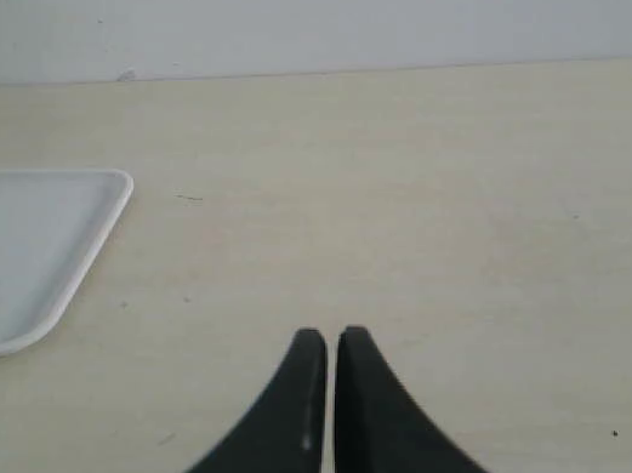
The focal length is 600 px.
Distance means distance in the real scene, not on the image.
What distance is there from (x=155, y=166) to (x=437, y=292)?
28.0 centimetres

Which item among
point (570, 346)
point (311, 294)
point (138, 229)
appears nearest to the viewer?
point (570, 346)

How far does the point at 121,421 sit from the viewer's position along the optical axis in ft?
1.045

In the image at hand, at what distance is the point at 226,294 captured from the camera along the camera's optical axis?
0.391 metres

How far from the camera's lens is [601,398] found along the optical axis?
310 mm

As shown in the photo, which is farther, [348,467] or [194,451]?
[194,451]

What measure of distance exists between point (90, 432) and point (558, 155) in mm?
408

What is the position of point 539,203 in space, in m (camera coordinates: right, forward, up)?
(0.170, 0.450, 0.025)

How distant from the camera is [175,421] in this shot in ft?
1.037

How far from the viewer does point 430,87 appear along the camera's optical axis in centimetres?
63.0

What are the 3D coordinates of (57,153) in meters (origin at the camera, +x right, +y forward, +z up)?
(-0.236, 0.557, 0.076)

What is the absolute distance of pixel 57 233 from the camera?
1.477ft

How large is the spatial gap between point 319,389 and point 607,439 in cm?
25.3

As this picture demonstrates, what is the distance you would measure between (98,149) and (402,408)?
0.526 m

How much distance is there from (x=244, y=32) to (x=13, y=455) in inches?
19.01

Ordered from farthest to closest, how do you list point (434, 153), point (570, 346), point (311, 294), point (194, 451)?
1. point (434, 153)
2. point (311, 294)
3. point (570, 346)
4. point (194, 451)

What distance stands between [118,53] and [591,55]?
531 mm

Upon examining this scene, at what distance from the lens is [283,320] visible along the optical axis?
1.206 ft

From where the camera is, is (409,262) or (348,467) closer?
(348,467)

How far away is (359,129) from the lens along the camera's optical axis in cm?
56.3

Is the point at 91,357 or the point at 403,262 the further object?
the point at 403,262

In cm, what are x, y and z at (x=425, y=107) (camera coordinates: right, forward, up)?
(11.0, 59.3, 13.0)

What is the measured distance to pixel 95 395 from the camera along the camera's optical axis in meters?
0.333
